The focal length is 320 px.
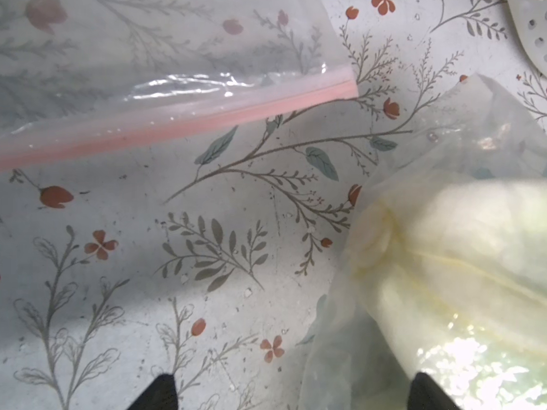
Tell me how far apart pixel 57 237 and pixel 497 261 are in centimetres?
16.9

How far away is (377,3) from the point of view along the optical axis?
0.605 feet

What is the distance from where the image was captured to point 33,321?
138 millimetres

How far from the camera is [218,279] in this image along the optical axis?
0.156 metres

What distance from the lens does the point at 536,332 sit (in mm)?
92

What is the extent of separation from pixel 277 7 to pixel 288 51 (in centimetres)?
2.2

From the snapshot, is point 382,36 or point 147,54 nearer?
point 147,54

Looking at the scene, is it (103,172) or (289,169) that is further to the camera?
(289,169)

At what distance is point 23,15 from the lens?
14.2 centimetres

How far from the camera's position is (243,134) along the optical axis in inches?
6.39

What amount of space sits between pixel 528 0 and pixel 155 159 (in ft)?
0.763

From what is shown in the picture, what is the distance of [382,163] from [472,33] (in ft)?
0.361

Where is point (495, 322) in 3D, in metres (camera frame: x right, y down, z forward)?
(0.068, 0.034, 0.093)

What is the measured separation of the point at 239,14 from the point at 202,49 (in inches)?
1.04

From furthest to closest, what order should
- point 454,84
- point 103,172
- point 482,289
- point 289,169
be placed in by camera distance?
point 454,84
point 289,169
point 103,172
point 482,289

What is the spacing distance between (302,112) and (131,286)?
115 mm

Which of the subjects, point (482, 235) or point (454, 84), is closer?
point (482, 235)

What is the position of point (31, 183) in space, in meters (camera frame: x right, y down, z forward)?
(-0.101, -0.008, 0.140)

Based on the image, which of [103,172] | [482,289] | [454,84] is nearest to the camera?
[482,289]

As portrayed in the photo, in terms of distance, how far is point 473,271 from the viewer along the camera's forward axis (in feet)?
0.318

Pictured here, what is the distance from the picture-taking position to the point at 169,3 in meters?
0.156

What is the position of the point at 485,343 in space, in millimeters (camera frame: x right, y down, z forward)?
(65, 40, 94)

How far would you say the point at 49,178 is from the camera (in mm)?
142
